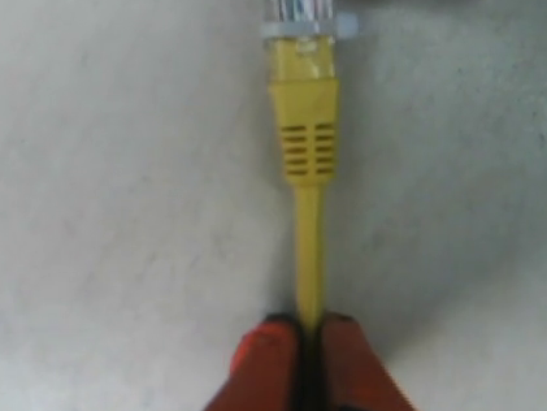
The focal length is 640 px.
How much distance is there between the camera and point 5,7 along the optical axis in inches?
4.55

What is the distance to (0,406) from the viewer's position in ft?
0.40

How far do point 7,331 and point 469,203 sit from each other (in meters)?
0.09

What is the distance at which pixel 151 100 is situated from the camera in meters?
0.12

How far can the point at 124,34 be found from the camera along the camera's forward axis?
0.383 feet

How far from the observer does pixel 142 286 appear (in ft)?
0.40

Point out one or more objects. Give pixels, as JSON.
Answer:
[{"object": "yellow ethernet cable", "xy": [308, 221]}]

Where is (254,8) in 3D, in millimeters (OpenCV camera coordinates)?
(-4, -36, 116)

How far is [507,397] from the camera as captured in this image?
128 mm

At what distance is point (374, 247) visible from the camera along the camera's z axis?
0.403ft

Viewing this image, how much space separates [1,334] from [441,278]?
0.08 m

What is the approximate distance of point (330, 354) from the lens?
0.10m

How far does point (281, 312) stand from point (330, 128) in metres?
0.04

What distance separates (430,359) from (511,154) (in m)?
0.04

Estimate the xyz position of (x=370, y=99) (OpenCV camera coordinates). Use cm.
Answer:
(1.8, -2.0, 11.9)
